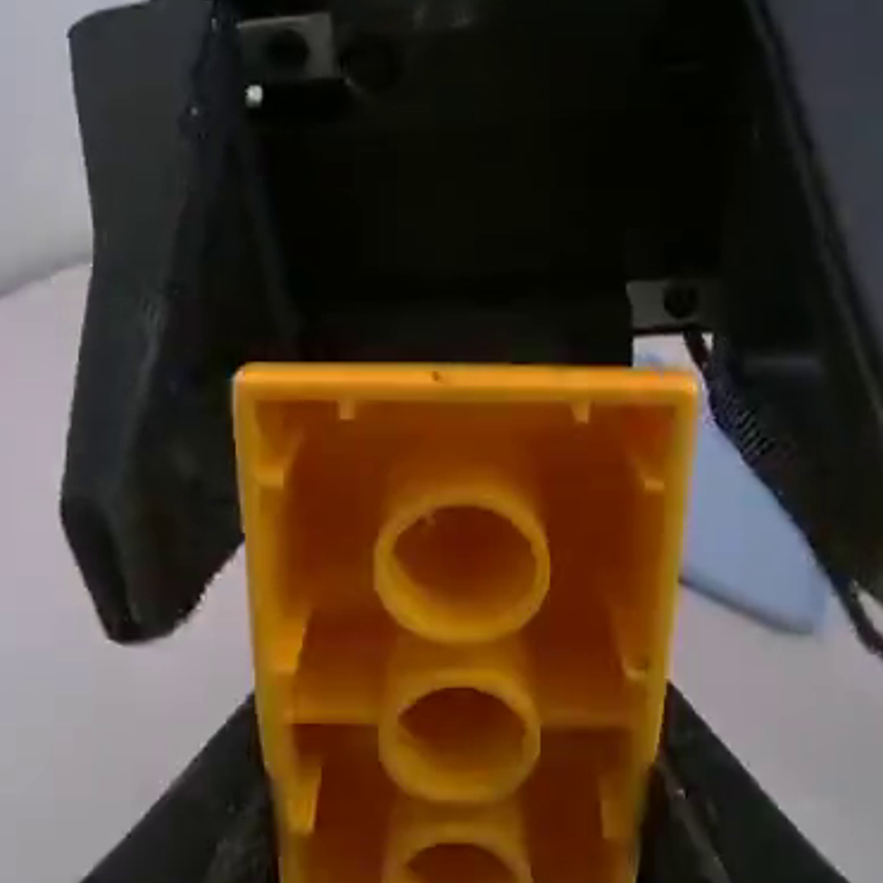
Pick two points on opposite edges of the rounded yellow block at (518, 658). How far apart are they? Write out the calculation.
True size ≈ 3.2 cm
Edge pixels: (255, 658), (669, 658)
Size in the image = 669 - 255 = 414 px
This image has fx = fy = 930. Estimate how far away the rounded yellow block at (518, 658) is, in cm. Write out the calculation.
Distance = focal length × true size / size in the image = 930 × 3.2 / 414 = 7.2 cm
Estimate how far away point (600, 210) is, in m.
0.135
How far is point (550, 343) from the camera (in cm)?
14.2
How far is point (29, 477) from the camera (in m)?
0.457
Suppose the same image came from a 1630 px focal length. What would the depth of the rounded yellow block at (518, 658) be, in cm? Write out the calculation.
Distance = focal length × true size / size in the image = 1630 × 3.2 / 414 = 12.6 cm
